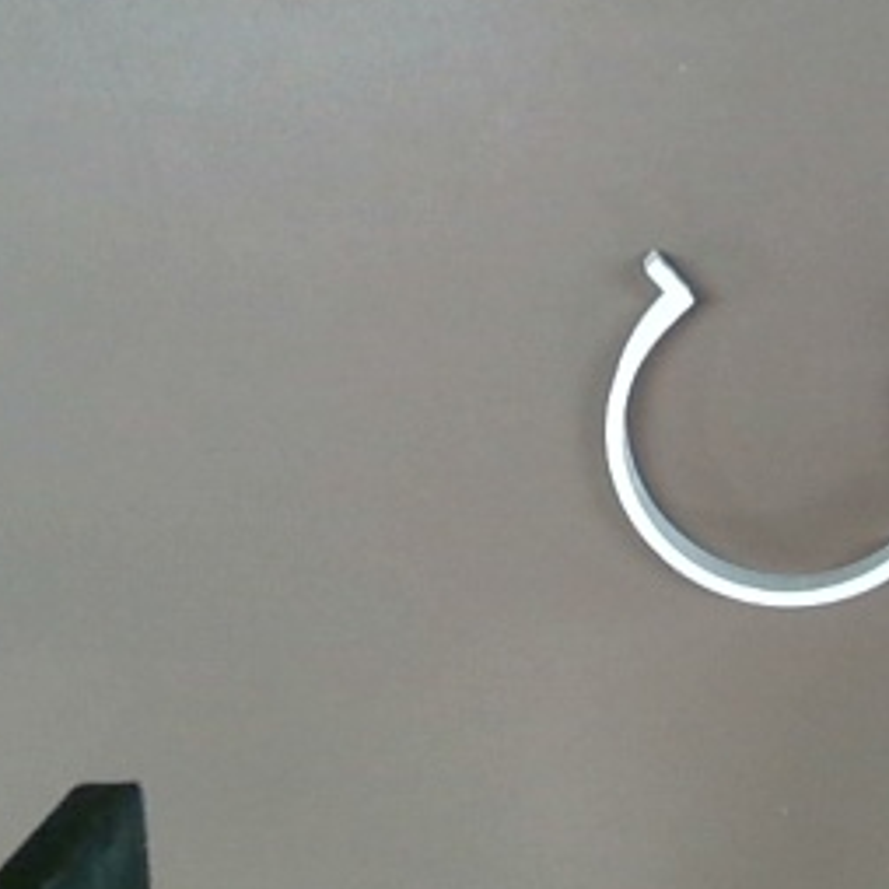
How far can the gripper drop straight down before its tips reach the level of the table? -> about 0.466 metres
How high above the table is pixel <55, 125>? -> about 0.000 metres
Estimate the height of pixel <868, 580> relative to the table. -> about 0.024 metres
